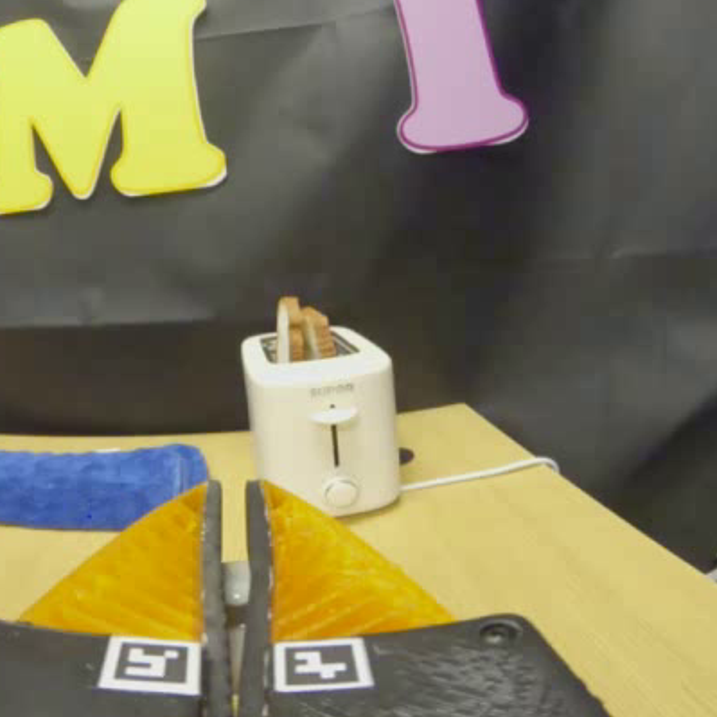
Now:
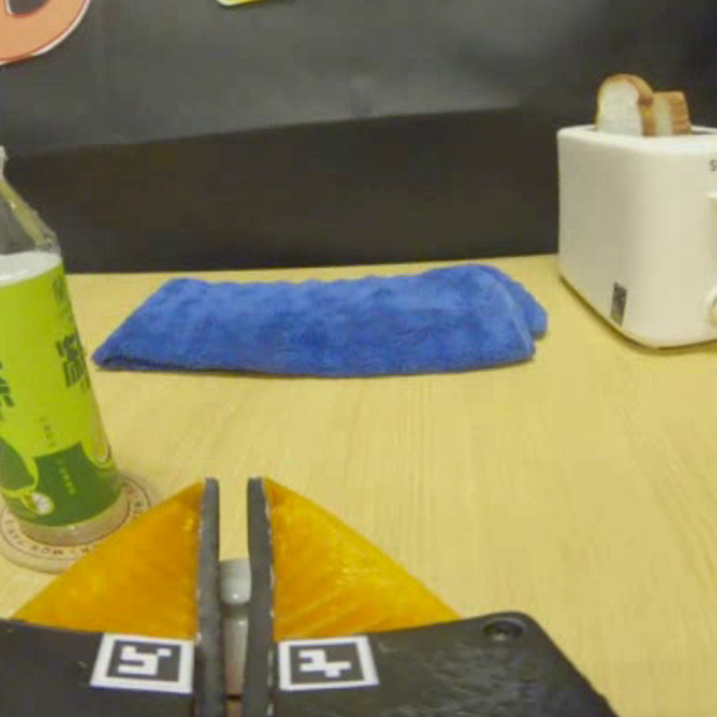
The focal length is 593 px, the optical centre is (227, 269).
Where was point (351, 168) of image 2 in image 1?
[82, 359]
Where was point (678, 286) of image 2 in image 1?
[298, 479]
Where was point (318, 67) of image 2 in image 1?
[56, 273]
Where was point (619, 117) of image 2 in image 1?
[283, 333]
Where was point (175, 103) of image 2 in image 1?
out of view
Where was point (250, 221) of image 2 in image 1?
[5, 398]
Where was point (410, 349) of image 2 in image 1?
[78, 525]
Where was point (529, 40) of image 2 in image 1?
[230, 254]
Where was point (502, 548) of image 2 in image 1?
hidden
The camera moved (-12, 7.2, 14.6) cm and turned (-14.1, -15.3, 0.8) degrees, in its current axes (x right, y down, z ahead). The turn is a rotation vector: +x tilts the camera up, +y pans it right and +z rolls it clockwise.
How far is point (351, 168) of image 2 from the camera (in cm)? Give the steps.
Same point in image 1: (82, 359)
Lens distortion: too large to triangulate
Depth ≈ 64.5 cm
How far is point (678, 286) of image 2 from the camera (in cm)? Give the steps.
Same point in image 1: (298, 479)
Lens distortion: too large to triangulate
Depth ≈ 31.3 cm
